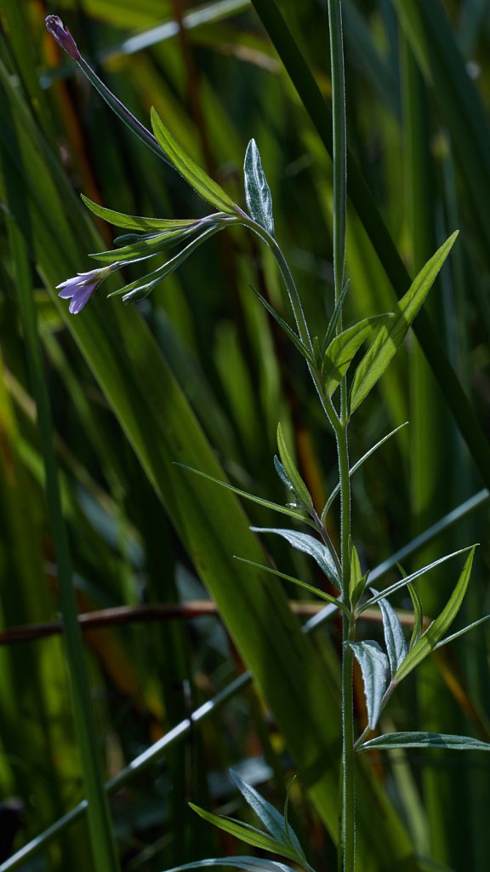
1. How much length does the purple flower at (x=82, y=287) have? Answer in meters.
~0.013 m
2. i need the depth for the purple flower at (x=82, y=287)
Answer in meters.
~0.261 m
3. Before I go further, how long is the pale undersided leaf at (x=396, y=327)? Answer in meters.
~0.041 m
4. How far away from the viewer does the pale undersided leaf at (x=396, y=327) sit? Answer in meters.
~0.257 m
